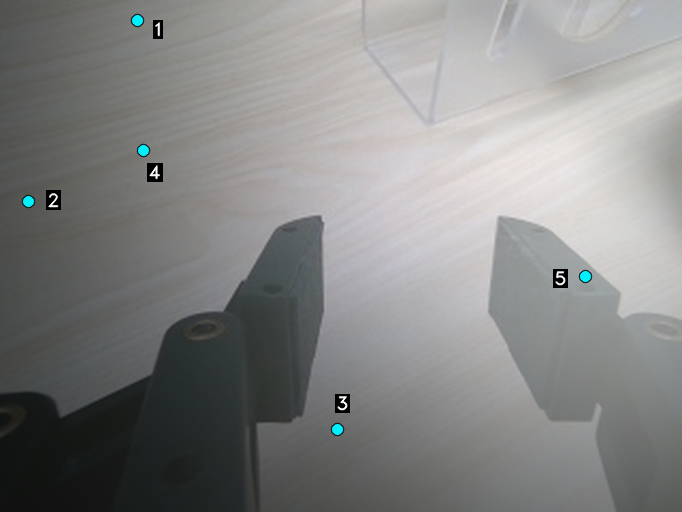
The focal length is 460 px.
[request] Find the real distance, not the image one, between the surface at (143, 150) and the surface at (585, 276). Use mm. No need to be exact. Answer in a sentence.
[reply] The surface at (143, 150) and the surface at (585, 276) are 178 mm apart.
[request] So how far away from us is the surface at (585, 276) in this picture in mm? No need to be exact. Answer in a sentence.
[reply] Measured from the camera, the surface at (585, 276) is 78 mm away.
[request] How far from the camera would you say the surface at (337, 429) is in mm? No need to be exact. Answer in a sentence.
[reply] From the viewpoint of this photo, the surface at (337, 429) is 138 mm away.
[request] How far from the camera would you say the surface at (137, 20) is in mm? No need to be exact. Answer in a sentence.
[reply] The depth at the surface at (137, 20) is 244 mm.
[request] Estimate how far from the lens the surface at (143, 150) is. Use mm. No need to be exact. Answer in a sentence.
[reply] In camera coordinates, the surface at (143, 150) has a depth of 197 mm.
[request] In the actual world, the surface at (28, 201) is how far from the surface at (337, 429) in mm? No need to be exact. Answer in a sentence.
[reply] The Euclidean distance from the surface at (28, 201) to the surface at (337, 429) measures 145 mm.
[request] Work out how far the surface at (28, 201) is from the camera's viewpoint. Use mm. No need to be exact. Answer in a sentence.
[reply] The depth at the surface at (28, 201) is 184 mm.
